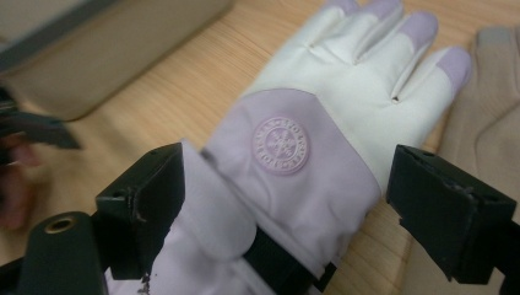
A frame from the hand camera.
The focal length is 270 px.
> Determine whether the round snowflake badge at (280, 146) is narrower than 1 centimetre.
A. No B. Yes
A
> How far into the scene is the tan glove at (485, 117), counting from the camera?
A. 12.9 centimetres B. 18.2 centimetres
B
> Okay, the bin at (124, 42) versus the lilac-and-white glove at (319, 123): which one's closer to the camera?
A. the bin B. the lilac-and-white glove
B
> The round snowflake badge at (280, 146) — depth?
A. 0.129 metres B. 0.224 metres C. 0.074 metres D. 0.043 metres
A
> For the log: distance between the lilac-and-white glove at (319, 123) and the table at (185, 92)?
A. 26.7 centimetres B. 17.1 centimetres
B
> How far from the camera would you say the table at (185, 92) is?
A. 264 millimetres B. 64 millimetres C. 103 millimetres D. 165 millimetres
A
